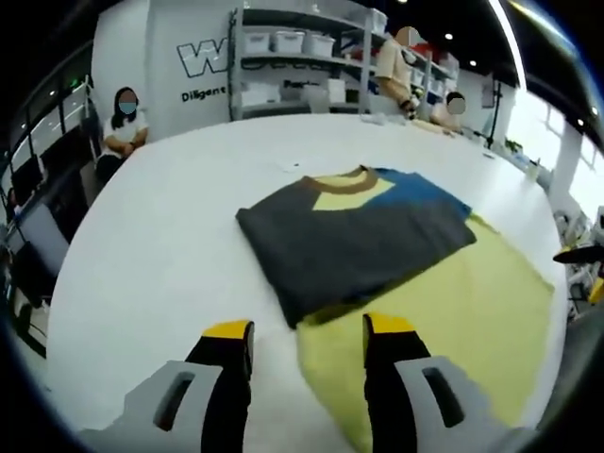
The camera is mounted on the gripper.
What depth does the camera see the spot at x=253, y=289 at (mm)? 162 millimetres.
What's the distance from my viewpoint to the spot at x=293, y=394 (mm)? 98 millimetres.
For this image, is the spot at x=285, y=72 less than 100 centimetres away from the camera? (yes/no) No.
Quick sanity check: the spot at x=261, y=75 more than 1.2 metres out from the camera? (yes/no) Yes.
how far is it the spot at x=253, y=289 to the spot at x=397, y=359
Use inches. 5.2 inches.
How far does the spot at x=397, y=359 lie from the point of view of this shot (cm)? 5.7 centimetres.
